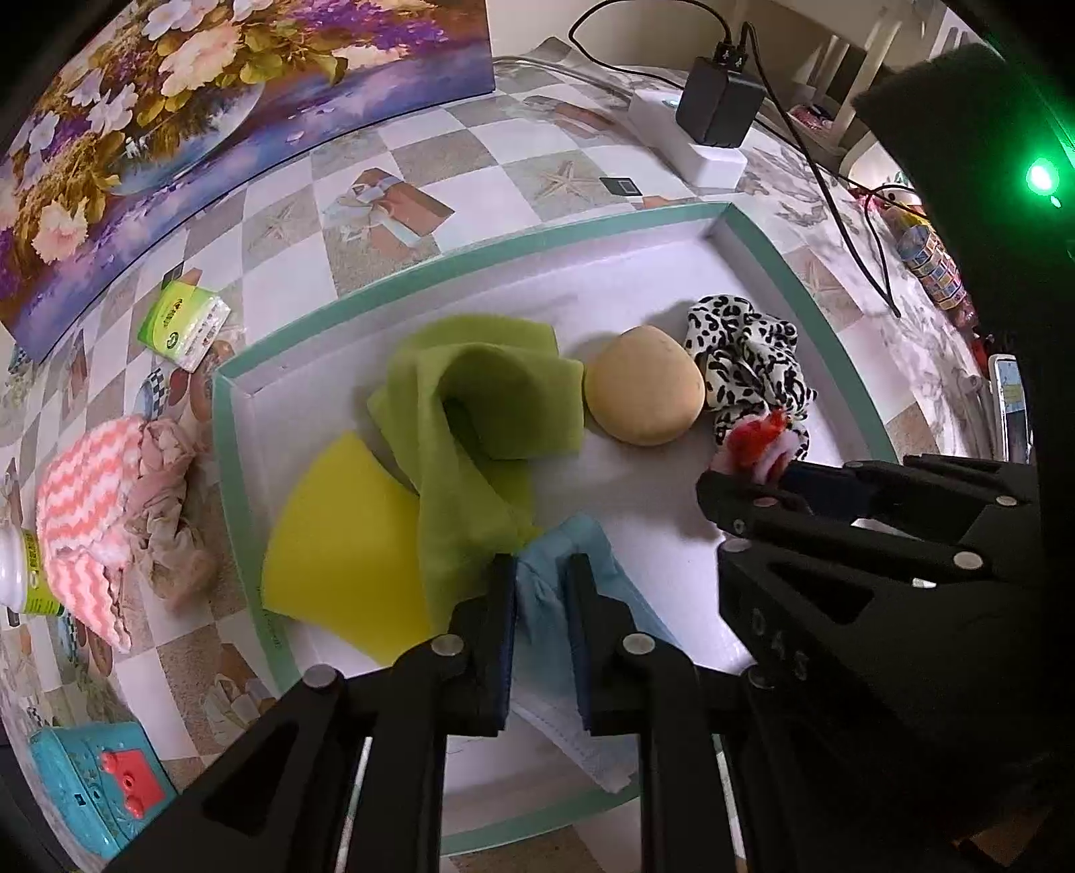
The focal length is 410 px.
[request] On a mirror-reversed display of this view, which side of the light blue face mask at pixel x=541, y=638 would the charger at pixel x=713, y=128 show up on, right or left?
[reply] Left.
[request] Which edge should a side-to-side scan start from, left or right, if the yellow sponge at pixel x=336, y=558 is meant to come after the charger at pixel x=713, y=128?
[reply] Right.
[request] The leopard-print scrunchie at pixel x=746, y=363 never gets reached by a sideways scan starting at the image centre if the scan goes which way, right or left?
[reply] Left.
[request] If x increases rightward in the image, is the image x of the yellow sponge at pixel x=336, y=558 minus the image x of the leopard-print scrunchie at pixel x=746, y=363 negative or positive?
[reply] Negative.
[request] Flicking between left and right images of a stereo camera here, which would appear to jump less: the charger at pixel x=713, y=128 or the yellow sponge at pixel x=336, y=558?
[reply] The charger.
